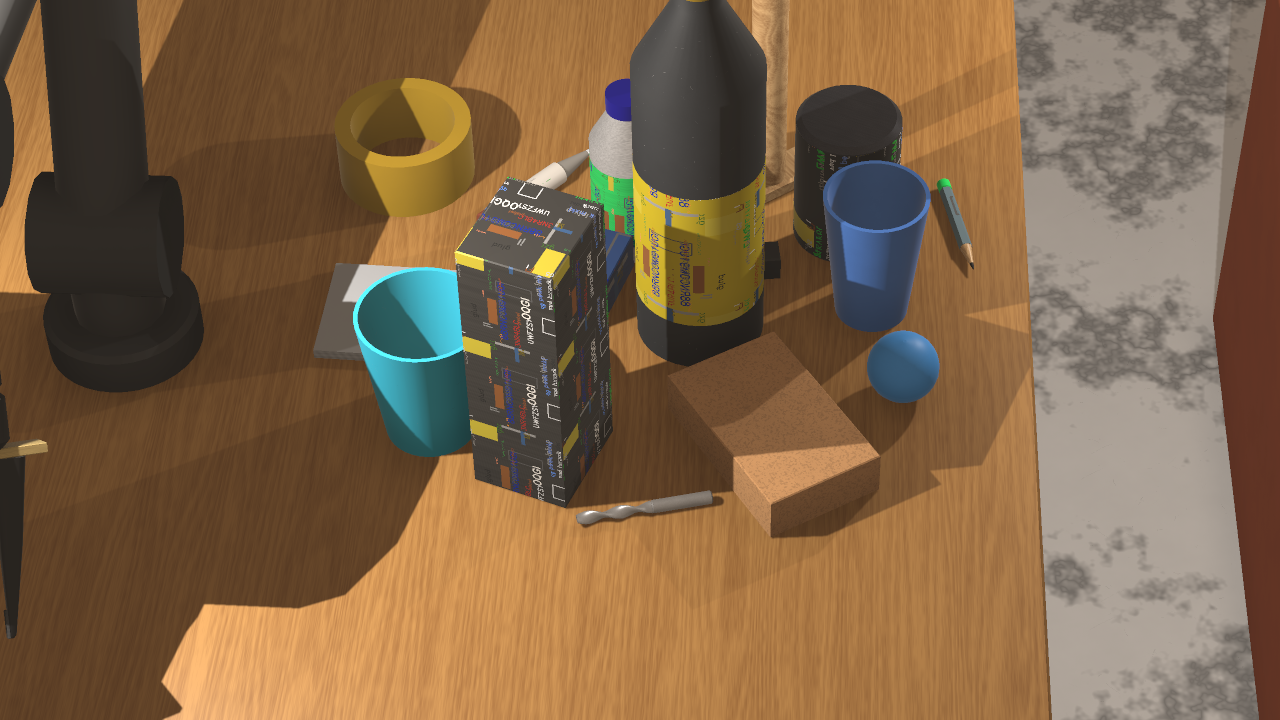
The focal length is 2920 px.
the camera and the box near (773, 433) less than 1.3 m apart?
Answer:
no
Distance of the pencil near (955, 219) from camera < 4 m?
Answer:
yes
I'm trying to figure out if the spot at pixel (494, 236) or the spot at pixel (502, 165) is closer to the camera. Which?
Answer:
the spot at pixel (494, 236)
